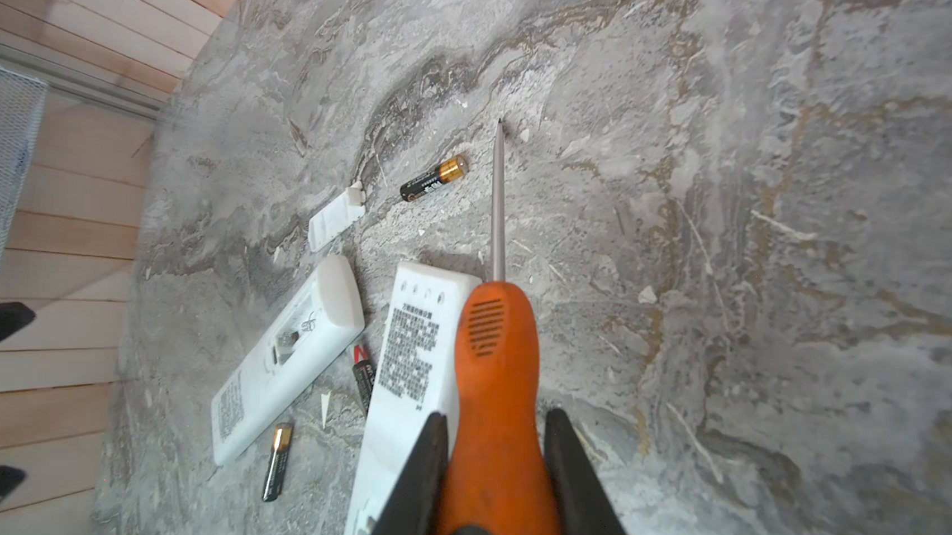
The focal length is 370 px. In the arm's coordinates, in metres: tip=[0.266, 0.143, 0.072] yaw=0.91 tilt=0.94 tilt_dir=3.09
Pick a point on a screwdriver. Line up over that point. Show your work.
Screwdriver: pixel (493, 354)
Spot straight below the gripper: (585, 395)
Gap right in the picture ≈ 0.010 m (measured in the arm's xy plane; from this camera angle, the point appears left of the landing spot)
Gap up in the picture ≈ 0.019 m
Picture right, in the arm's axes = (cos(yaw), sin(yaw)) = (cos(0.91), sin(0.91)) = (0.614, 0.790)
Picture up, in the arm's axes = (-sin(yaw), cos(yaw)) = (-0.790, 0.614)
Move = gap right × picture right + gap up × picture up = 0.010 × (0.614, 0.790) + 0.019 × (-0.790, 0.614) = (-0.009, 0.020) m
New position = tip + move = (0.266, 0.143) + (-0.009, 0.020) = (0.257, 0.163) m
Distance to move = √((-0.009)² + 0.020²) = 0.022 m
Already lined up (within 0.02 m)? 0.022 ≥ 0.02, so no
